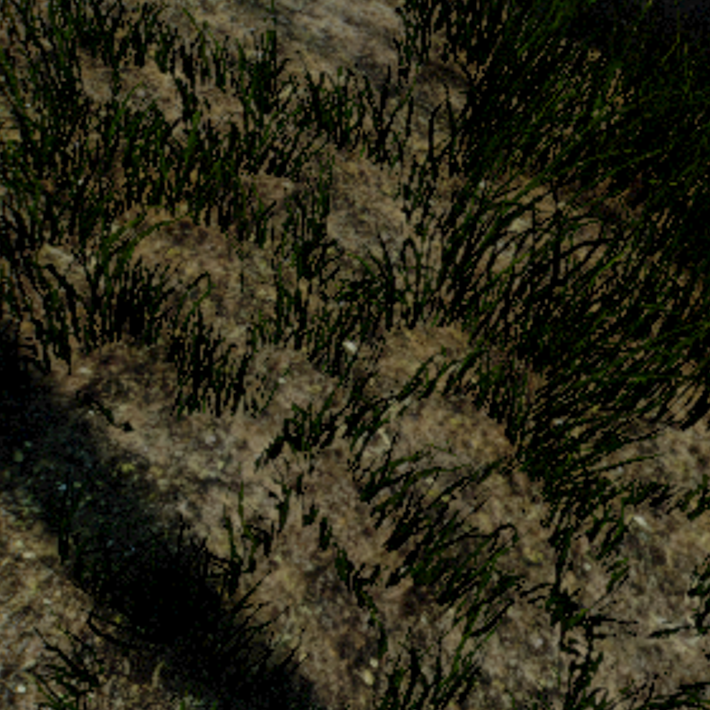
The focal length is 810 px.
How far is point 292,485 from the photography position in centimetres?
214

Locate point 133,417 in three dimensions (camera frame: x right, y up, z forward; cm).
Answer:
(-57, -17, 216)

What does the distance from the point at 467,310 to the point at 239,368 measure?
2.56 ft

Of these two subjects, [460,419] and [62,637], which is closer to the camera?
[62,637]

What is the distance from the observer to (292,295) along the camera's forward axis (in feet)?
8.32

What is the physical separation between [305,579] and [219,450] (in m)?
0.42

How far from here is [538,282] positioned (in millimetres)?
2609

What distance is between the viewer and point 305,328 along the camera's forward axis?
234 cm

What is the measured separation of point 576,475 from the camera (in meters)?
2.14

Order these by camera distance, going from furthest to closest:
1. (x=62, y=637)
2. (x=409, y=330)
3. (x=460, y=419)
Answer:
(x=409, y=330)
(x=460, y=419)
(x=62, y=637)

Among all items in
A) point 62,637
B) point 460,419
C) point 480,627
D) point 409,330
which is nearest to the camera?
point 62,637

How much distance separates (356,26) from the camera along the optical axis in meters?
3.52

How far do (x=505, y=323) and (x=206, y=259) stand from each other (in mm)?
947

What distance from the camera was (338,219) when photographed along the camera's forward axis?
278cm

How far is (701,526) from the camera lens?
2.34 meters

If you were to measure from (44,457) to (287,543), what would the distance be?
631 mm

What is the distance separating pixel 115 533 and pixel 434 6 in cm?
262

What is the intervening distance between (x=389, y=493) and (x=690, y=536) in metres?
0.92

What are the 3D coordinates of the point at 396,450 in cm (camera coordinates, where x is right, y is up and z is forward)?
(13, -27, 227)

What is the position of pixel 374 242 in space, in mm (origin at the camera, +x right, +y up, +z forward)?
(75, 372, 2755)

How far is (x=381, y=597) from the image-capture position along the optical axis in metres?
2.00
